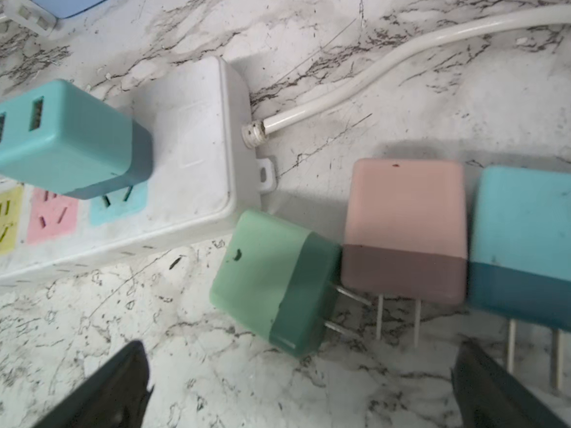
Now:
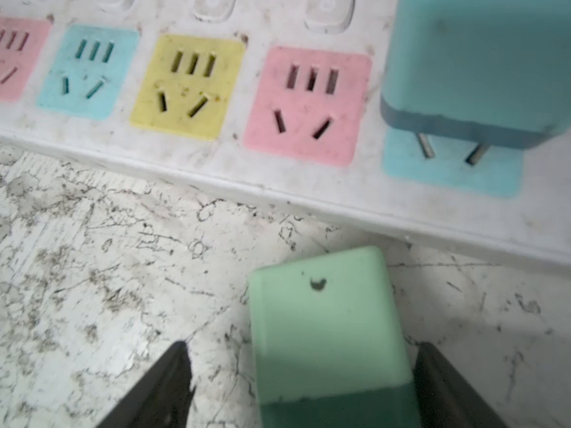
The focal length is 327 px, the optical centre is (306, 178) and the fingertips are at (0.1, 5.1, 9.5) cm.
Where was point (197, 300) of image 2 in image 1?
[56, 348]
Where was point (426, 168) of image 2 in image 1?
[107, 212]
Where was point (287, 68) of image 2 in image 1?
[43, 190]
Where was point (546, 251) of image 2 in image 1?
[160, 229]
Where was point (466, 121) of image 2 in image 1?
[92, 186]
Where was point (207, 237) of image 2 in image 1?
[54, 306]
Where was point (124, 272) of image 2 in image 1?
[12, 357]
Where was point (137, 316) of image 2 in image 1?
[24, 380]
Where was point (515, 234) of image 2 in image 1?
[145, 228]
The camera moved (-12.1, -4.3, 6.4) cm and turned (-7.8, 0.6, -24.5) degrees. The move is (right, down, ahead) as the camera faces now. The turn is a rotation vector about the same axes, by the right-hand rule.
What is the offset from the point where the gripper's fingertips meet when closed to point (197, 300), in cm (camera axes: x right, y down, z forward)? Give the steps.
Same point in image 1: (56, 348)
Lens distortion: small
Corrected for the turn = (56, 348) rotated by (7.8, -0.6, 24.5) degrees = (22, 184)
Parallax in x = 22 - 197 = -175 px
Pixels from centre = 22 - 306 = -284 px
Depth = (focal length * move right - pixels from centre * move ahead) / parallax = (327 * (-12.1) - (-284) * 6.4) / (-175) = (-3956.7 - (-1817.6)) / (-175) = -2139.1 / (-175) = 12.2 cm
Right of the camera ≈ -4.1 cm
Down from the camera ≈ 4.3 cm
From the fingertips = (right, down, depth) - fingertips = (-4.1, 4.3, 12.2) - (0.1, 5.1, 9.5) = (-4.2, -0.8, 2.7) cm
Between the fingers? no
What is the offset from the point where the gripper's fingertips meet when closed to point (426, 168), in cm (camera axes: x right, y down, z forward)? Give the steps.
Same point in image 1: (107, 212)
Lens distortion: small
Corrected for the turn = (107, 212) rotated by (7.8, -0.6, 24.5) degrees = (113, 81)
Parallax in x = 113 - 426 = -313 px
Pixels from centre = 113 - 306 = -193 px
Depth = (focal length * move right - pixels from centre * move ahead) / parallax = (327 * (-12.1) - (-193) * 6.4) / (-313) = (-3956.7 - (-1235.2)) / (-313) = -2721.5 / (-313) = 8.7 cm
Right of the camera = (x - centre x) * depth / focal length = (426 - 306) * 8.7 / 327 = 3.2 cm
Down from the camera = (y - centre y) * depth / focal length = (168 - 178) * 8.7 / 327 = -0.3 cm
From the fingertips = (right, down, depth) - fingertips = (3.2, -0.3, 8.7) - (0.1, 5.1, 9.5) = (3.1, -5.4, -0.8) cm
Between the fingers? no
